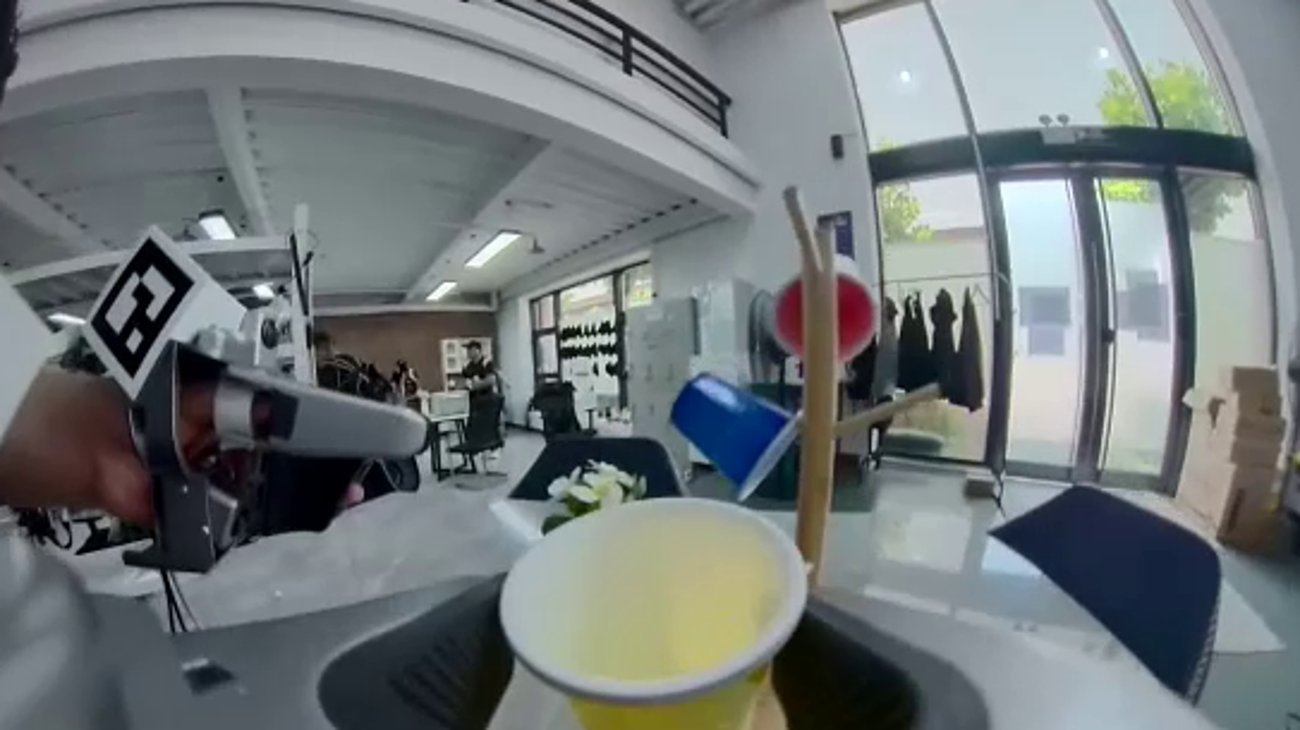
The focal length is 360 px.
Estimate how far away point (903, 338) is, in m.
2.21
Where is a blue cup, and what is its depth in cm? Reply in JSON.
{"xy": [745, 434], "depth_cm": 22.1}
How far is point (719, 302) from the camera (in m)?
3.13
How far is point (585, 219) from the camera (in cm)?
368.9
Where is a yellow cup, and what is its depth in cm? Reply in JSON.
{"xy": [654, 613], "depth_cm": 7.3}
